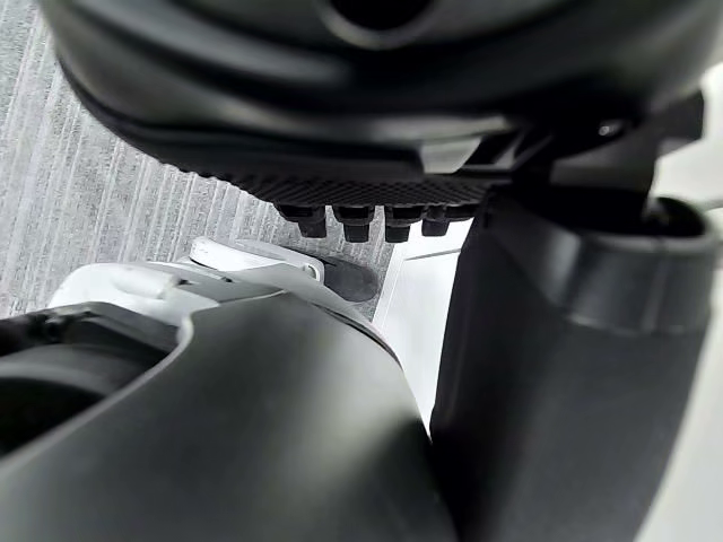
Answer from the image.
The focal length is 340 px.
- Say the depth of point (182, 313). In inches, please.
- 3.9 in.
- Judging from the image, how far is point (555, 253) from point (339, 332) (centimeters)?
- 6.6 cm.
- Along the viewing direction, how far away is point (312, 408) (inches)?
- 2.8 in.
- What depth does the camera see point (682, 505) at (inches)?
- 4.4 in.
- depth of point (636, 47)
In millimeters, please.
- 40 mm.
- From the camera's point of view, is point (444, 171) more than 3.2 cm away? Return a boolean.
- True
